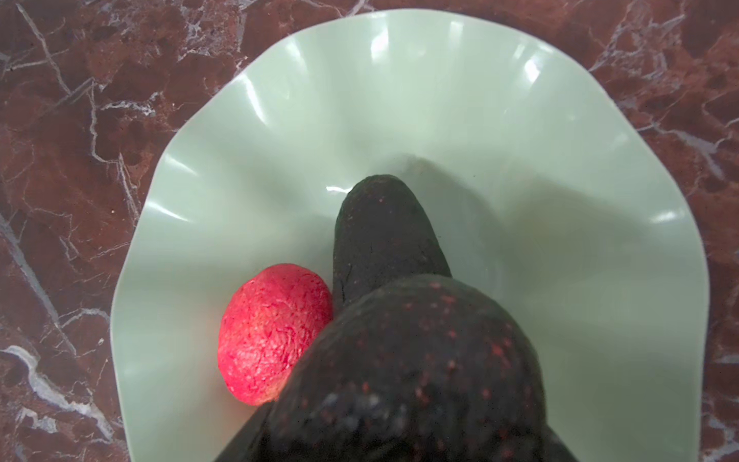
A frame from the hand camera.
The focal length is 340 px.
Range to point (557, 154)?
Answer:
It's about 135 millimetres away.
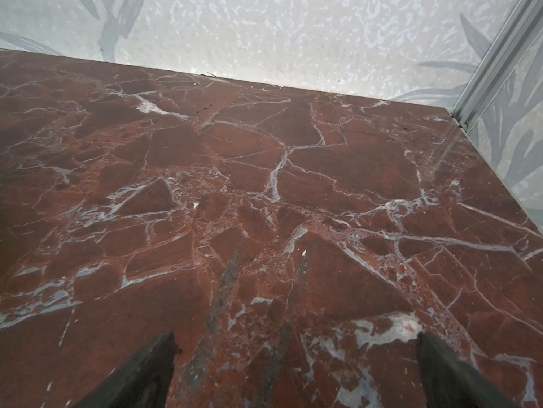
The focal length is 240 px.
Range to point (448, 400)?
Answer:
It's about 73 millimetres away.
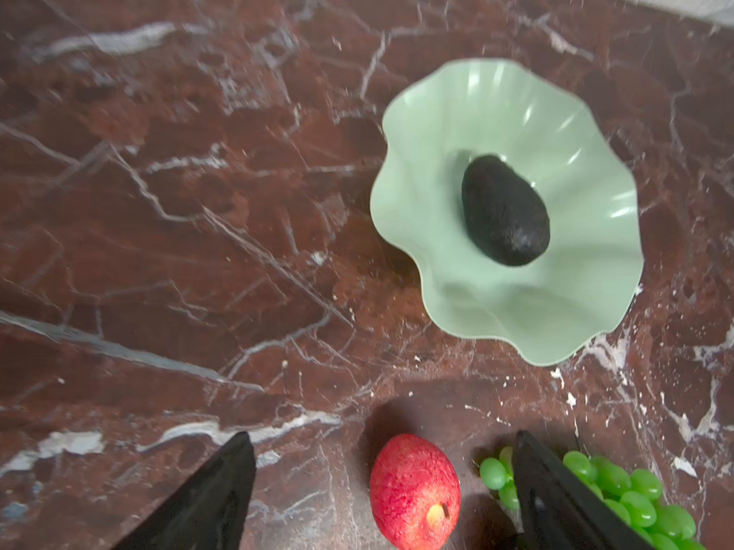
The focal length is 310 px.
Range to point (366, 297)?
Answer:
It's about 251 millimetres away.
